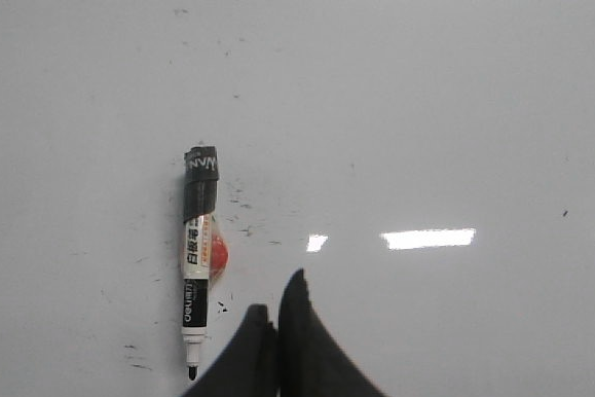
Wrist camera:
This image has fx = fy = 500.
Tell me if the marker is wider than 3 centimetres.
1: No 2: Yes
1
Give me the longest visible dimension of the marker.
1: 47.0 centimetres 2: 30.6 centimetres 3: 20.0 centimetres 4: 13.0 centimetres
4
